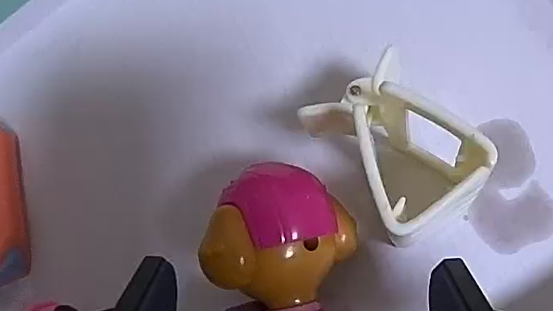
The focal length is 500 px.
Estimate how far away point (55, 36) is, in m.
0.218
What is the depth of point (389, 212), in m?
0.107
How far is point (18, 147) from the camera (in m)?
0.200
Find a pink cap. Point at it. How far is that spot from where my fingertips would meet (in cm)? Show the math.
Where the fingertips would meet: pixel (301, 271), depth ~ 12.9 cm
Pink cap: pixel (282, 201), depth ~ 12.8 cm
Ahead = object depth - fingertip depth = 12.8 - 12.9 = -0.1 cm
Right of the fingertips ~ -0.5 cm
Down from the fingertips ~ -1.9 cm
Straight-line distance = sqrt(ahead**2 + right**2 + down**2) = sqrt((-0.1)**2 + (-0.5)**2 + (-1.9)**2) = 2.0 cm
